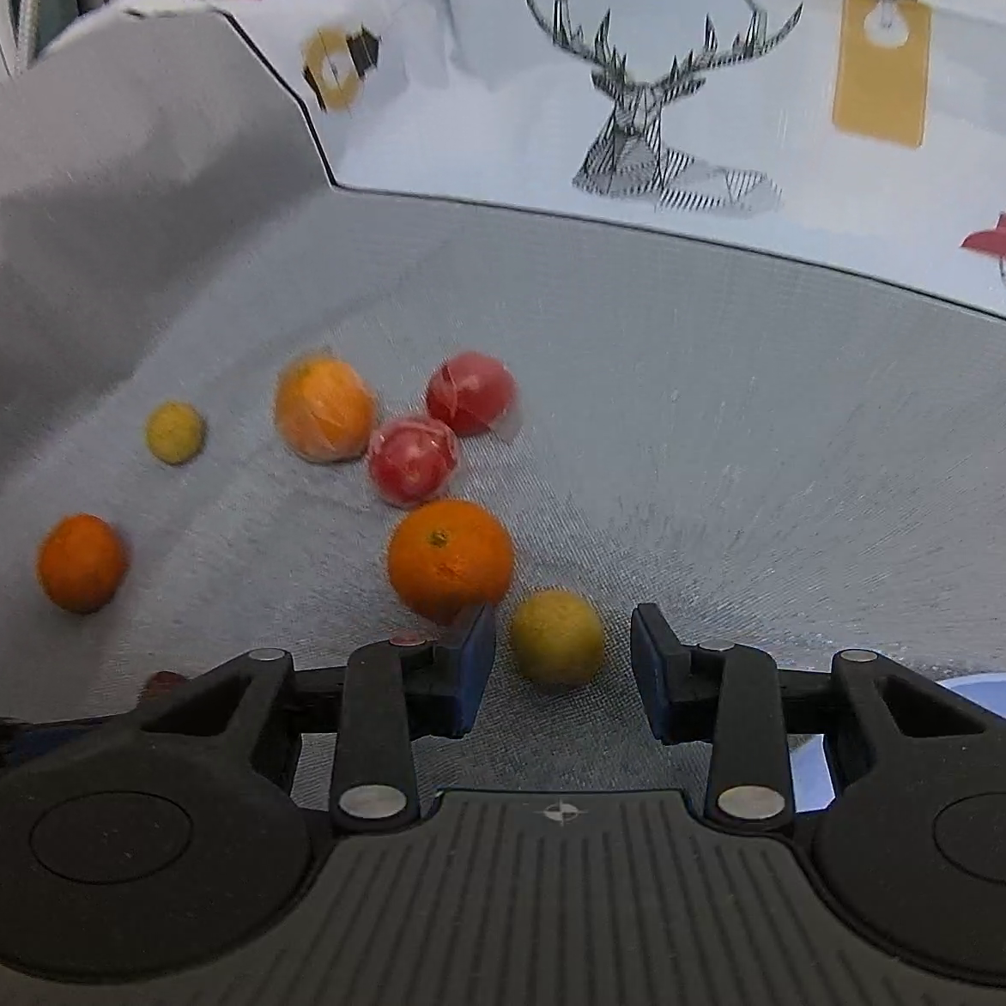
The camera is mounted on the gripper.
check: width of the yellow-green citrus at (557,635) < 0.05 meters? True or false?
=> True
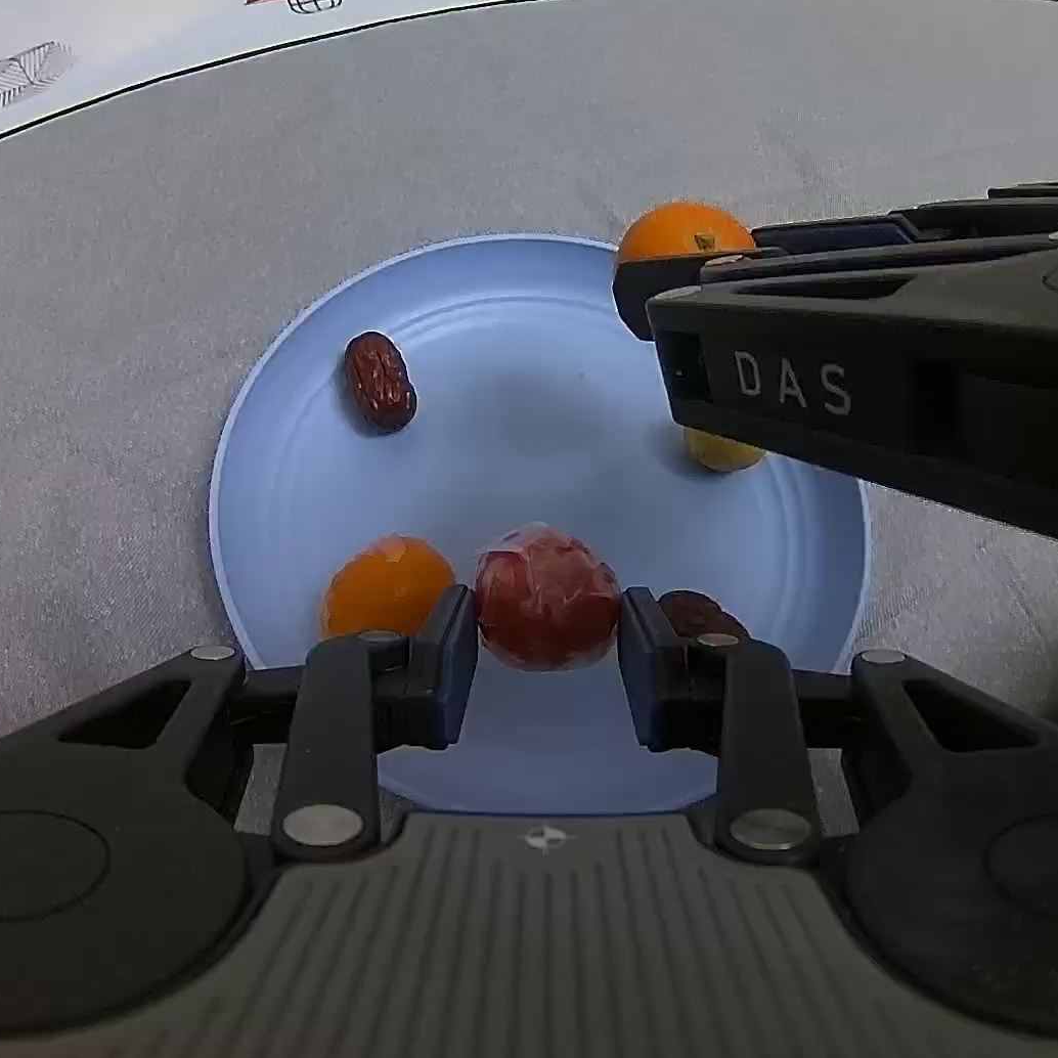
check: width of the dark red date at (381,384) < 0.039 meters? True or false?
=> True
